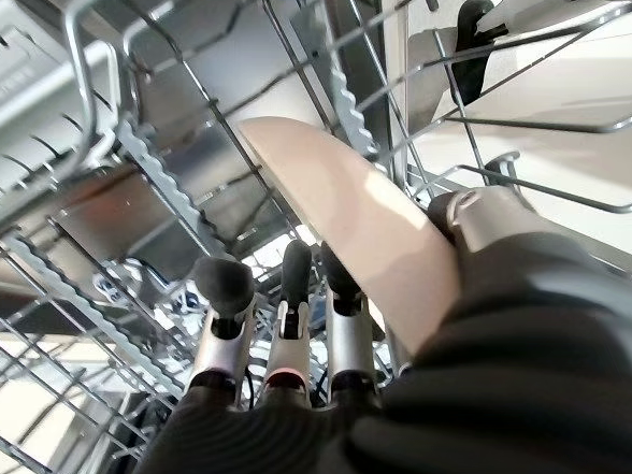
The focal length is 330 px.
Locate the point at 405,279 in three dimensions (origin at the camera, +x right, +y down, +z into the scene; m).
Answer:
(0.021, 0.010, 0.078)

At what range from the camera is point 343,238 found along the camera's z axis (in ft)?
0.28

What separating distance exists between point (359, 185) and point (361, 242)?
17 mm

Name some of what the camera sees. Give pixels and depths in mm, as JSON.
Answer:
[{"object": "plate", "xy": [354, 226], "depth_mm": 87}]

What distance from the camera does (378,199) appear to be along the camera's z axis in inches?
3.51

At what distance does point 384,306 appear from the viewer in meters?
0.08

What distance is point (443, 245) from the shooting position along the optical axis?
0.267 feet

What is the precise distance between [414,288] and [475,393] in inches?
1.10

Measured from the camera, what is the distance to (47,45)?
0.596ft

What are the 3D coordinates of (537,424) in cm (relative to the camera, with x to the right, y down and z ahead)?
(3.1, 2.6, 4.6)

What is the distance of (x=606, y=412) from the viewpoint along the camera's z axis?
1.72 inches

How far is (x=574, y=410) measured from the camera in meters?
0.04

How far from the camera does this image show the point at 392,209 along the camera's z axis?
8.7 centimetres

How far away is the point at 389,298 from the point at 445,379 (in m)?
0.03
